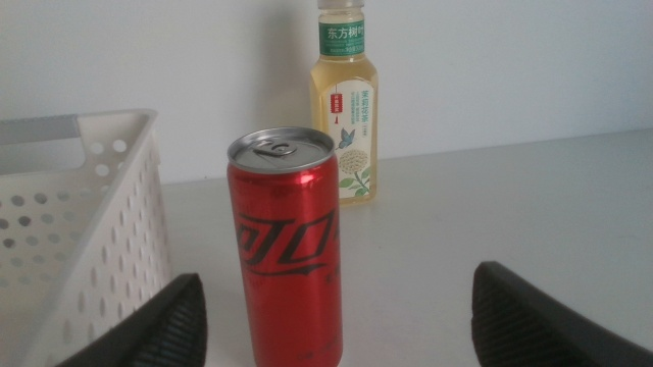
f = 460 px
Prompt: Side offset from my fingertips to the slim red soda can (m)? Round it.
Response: left by 0.02

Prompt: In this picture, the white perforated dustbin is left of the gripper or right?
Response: left

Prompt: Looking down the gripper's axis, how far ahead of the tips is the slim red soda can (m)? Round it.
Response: 0.10

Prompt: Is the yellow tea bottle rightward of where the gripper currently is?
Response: Yes.

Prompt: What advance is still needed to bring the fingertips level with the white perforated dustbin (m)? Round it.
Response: 0.21

